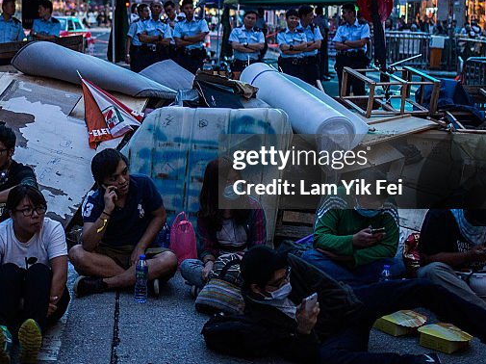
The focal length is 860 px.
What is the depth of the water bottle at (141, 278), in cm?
609.8
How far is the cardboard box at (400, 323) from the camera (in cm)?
546.1
